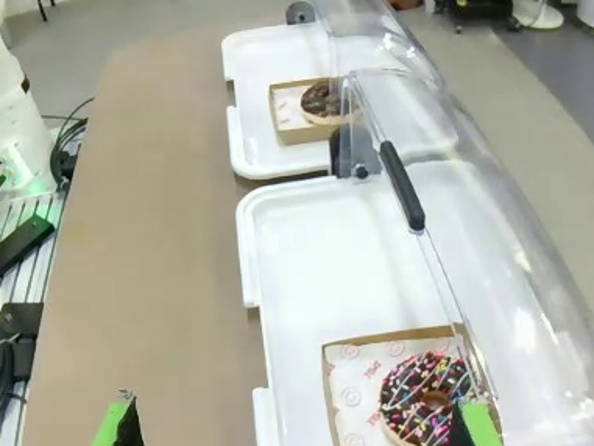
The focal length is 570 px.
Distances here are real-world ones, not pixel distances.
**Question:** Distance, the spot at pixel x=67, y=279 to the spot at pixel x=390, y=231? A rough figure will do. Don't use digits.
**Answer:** thirty-nine centimetres

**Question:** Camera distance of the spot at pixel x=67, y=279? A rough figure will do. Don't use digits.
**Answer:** sixty-four centimetres

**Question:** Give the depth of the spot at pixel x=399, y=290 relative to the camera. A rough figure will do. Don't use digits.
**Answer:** fifty-eight centimetres

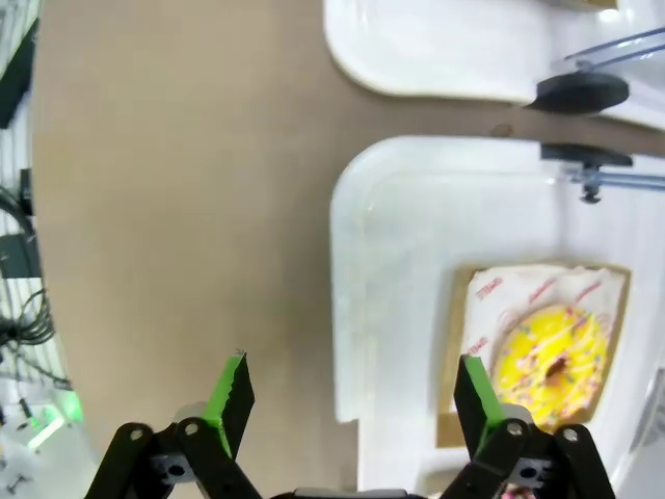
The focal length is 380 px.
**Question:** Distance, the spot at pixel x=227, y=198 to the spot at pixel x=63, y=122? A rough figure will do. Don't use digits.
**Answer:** fifteen centimetres

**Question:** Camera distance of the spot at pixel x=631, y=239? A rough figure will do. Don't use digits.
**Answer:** twenty-four centimetres

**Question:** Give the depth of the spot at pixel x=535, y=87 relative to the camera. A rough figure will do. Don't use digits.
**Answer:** nineteen centimetres

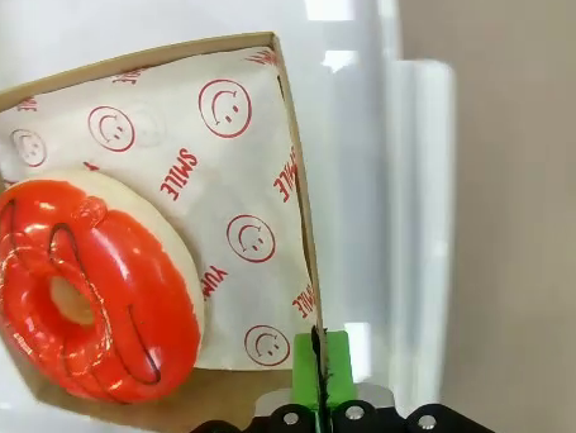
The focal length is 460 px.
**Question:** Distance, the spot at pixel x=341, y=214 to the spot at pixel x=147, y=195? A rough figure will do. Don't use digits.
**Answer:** seven centimetres

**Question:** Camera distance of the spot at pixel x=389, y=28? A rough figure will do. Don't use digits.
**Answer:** fifteen centimetres

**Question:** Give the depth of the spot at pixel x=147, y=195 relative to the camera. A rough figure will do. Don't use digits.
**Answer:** sixteen centimetres

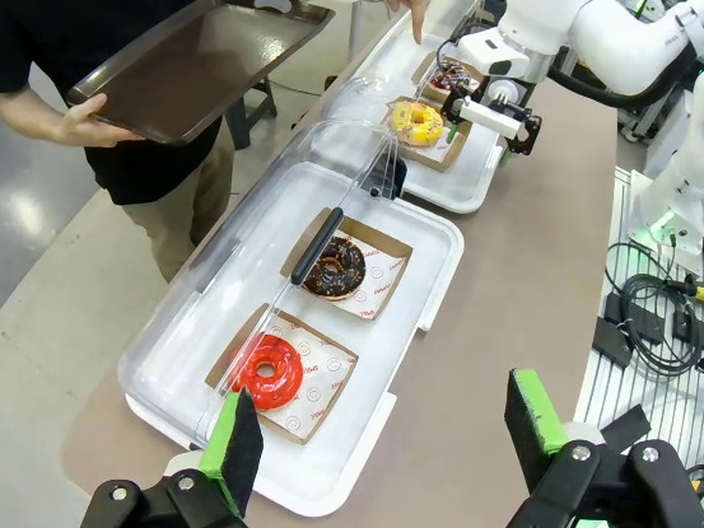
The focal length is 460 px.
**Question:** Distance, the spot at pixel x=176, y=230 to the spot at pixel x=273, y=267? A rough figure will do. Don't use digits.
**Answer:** forty-five centimetres

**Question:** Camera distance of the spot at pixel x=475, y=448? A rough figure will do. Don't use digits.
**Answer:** fifty-six centimetres

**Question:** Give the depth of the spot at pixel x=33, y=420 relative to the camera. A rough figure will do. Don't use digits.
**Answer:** one hundred twenty-five centimetres

